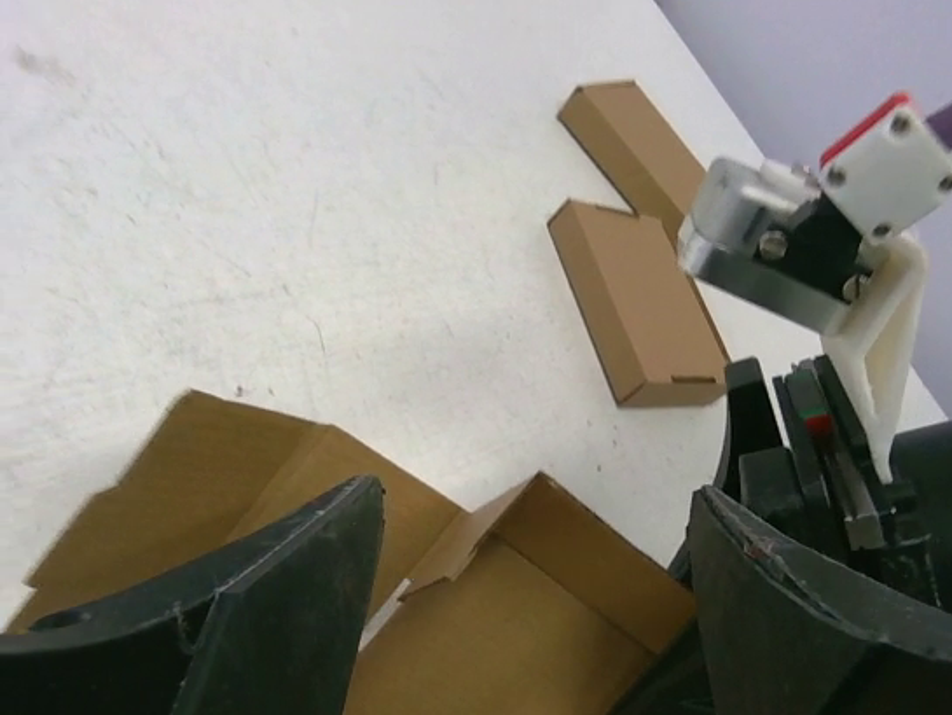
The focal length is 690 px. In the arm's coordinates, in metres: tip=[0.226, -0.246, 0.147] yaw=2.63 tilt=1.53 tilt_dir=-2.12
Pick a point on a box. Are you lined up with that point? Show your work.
Box: pixel (661, 354)
Where the gripper would land if lowered straight down: (325, 654)
Error right in the picture ≈ 0.143 m
Error up in the picture ≈ 0.186 m
Picture right, in the arm's axes = (cos(yaw), sin(yaw)) = (cos(2.63), sin(2.63)) = (-0.872, 0.490)
Picture up, in the arm's axes = (-sin(yaw), cos(yaw)) = (-0.490, -0.872)
Move = error right × picture right + error up × picture up = 0.143 × (-0.872, 0.490) + 0.186 × (-0.490, -0.872) = (-0.216, -0.092) m
New position = tip + move = (0.226, -0.246) + (-0.216, -0.092) = (0.010, -0.338) m
Length of the move = √((-0.216)² + (-0.092)²) = 0.235 m
Lined up (within 0.02 m)? 0.235 ≥ 0.02, so no
